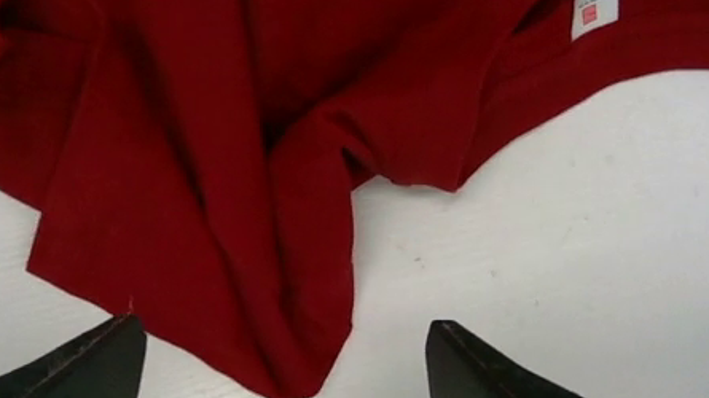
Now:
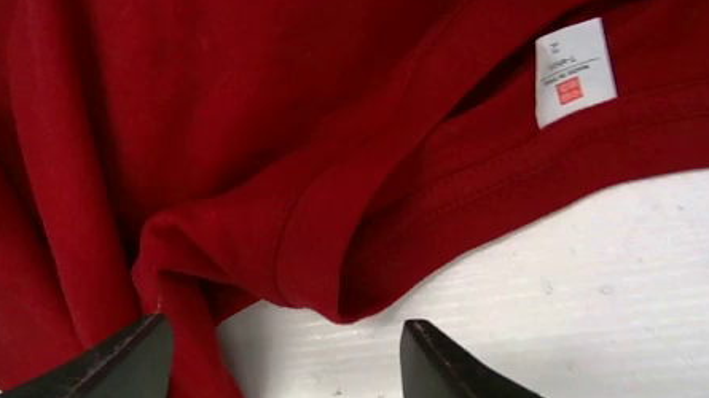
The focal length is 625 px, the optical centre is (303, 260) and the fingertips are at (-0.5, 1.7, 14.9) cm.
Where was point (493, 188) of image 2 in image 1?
[540, 86]
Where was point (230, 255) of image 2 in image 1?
[387, 138]
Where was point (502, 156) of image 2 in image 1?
[546, 63]
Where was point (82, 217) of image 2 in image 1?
[236, 114]
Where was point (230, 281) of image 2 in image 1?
[378, 159]
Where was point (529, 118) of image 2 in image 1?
[567, 34]
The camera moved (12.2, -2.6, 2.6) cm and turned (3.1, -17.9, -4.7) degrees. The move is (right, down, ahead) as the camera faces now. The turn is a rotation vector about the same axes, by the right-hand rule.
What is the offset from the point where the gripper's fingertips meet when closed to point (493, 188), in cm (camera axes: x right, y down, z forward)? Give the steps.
Match in image 1: (540, 86)
Lens distortion: small
Corrected for the turn = (540, 86) rotated by (-3.1, 17.9, 4.7) degrees = (813, 124)
Shift in x = 813 - 493 = 320 px
Pixels from centre = 813 - 303 = 510 px
Depth = (focal length · move right - pixels from centre · move ahead) / shift = (625 · 12.2 - 510 · 2.6) / 320 = (7625 - 1326) / 320 = 6299 / 320 = 19.7 cm
Right of the camera = (x - centre x) · depth / focal length = (493 - 303) · 19.7 / 625 = 6.0 cm
Down from the camera = (y - centre y) · depth / focal length = (188 - 260) · 19.7 / 625 = -2.3 cm
Offset = (right, down, depth) - fingertips = (6.0, -2.3, 19.7) - (-0.5, 1.7, 14.9) = (6.5, -4.0, 4.8) cm
Is that point where the fingertips would close? no
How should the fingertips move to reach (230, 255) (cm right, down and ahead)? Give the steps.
Match in image 1: (387, 138)
Lens distortion: small
Corrected for the turn = (387, 138) rotated by (-3.1, 17.9, 4.7) degrees = (610, 179)
Shift in x = 610 - 230 = 380 px
Pixels from centre = 610 - 303 = 307 px
Depth = (focal length · move right - pixels from centre · move ahead) / shift = (625 · 12.2 - 307 · 2.6) / 380 = (7625 - 798.2) / 380 = 6826.8 / 380 = 18.0 cm
Right of the camera = (x - centre x) · depth / focal length = (230 - 303) · 18.0 / 625 = -2.1 cm
Down from the camera = (y - centre y) · depth / focal length = (255 - 260) · 18.0 / 625 = -0.1 cm
Offset = (right, down, depth) - fingertips = (-2.1, -0.1, 18.0) - (-0.5, 1.7, 14.9) = (-1.6, -1.8, 3.1) cm
Is that point where the fingertips would close? no
